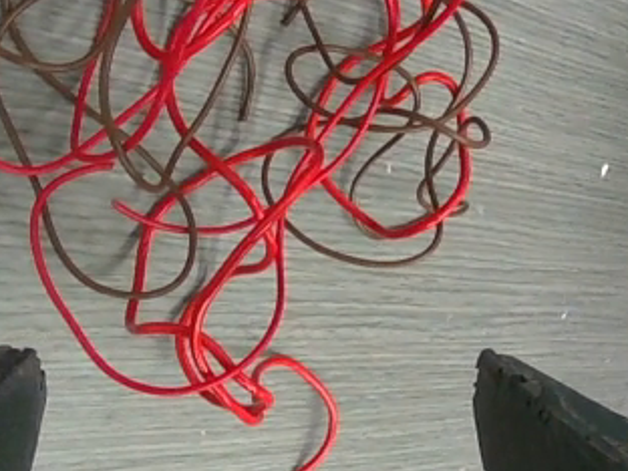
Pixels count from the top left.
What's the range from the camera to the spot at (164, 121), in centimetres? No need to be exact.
Depth: 21 centimetres.
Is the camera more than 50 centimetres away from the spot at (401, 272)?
no
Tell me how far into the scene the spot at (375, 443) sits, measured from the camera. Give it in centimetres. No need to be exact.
Looks like 29 centimetres.
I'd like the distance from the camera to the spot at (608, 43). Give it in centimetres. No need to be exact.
That's 30 centimetres.
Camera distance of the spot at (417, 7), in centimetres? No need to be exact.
Close to 24 centimetres.
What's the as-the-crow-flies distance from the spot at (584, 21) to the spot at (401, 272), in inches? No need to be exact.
Looks like 4 inches.
